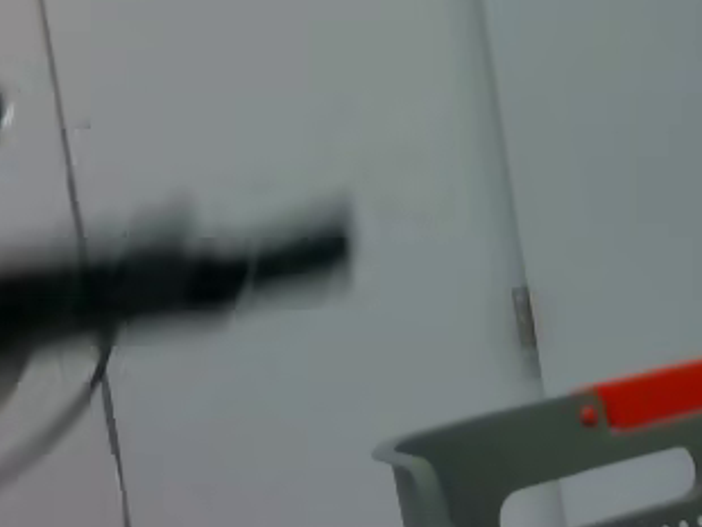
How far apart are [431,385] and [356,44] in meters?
0.24

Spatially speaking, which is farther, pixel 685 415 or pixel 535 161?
pixel 535 161

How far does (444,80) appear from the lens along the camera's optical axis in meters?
0.95

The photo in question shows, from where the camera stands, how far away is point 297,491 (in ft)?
3.07

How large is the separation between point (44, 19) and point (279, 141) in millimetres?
167

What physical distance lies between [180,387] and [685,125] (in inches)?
14.42

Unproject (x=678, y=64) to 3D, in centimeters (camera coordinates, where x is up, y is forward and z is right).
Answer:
(11.7, 78.7, 19.1)

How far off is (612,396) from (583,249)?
262 millimetres

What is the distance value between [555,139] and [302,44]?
182 millimetres

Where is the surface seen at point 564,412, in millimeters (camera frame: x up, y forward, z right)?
(-70, 641, 100)

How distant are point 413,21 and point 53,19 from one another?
238mm

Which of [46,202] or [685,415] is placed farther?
[46,202]

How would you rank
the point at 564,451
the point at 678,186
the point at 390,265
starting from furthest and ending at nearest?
1. the point at 390,265
2. the point at 678,186
3. the point at 564,451

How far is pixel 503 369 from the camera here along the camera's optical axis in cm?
97.5

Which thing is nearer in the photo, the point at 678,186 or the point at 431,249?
the point at 678,186

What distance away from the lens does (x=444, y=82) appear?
0.95 meters

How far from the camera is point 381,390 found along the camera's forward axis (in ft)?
3.12

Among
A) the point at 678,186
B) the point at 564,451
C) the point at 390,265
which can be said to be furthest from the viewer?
the point at 390,265

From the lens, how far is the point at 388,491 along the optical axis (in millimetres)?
955

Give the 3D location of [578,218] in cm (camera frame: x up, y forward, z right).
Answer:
(3.0, 89.9, 15.1)

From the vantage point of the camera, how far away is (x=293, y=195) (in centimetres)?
92.5

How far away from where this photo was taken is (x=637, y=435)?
0.65 metres

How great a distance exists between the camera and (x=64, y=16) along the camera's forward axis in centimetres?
87.6
